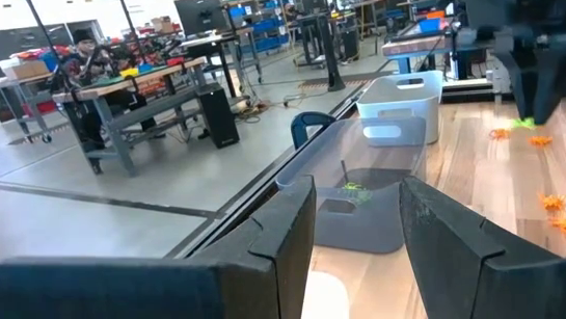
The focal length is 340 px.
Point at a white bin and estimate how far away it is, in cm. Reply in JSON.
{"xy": [398, 104], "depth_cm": 54.1}
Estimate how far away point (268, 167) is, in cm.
274.1
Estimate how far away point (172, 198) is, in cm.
254.6
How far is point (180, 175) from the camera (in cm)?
296.0
